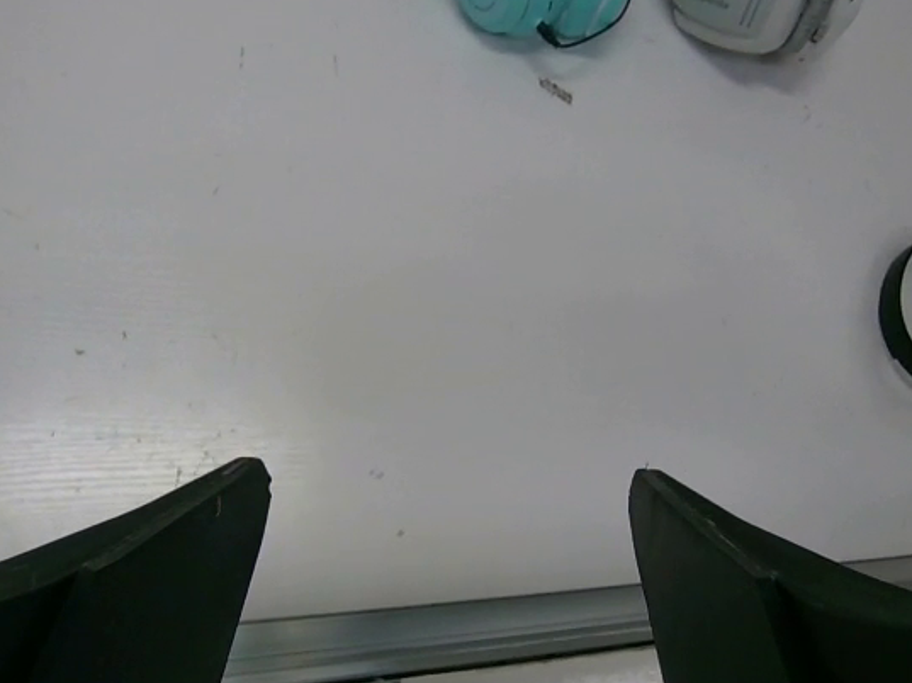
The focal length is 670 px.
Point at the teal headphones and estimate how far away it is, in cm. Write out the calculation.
Location: (568, 17)
Opposite edges: (469, 17), (620, 17)
Size in pixels = 620 − 469 = 151 px
Physical size ≈ 11.6 cm
Depth = focal length × physical size ÷ size in pixels = 670 × 11.6 ÷ 151 = 51.5 cm
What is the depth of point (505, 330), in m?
0.474
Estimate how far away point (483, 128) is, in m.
0.501
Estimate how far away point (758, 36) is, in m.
0.537
